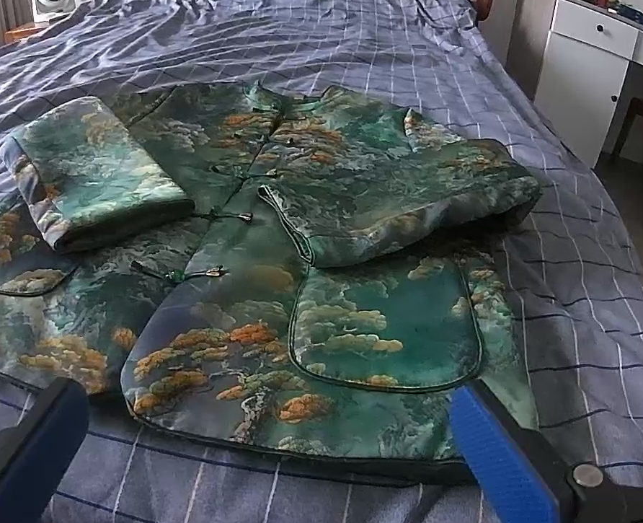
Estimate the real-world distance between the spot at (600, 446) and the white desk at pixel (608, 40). 178.3 cm
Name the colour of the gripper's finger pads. Blue
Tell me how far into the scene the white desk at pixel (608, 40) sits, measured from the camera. 136.3 cm
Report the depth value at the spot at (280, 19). 131.3 cm
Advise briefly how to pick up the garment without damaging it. Grip a thick fold of fabric gently, avoiding the fastenings.
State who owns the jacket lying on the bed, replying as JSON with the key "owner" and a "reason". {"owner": null, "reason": "The photo doesn't show who owns the jacket."}
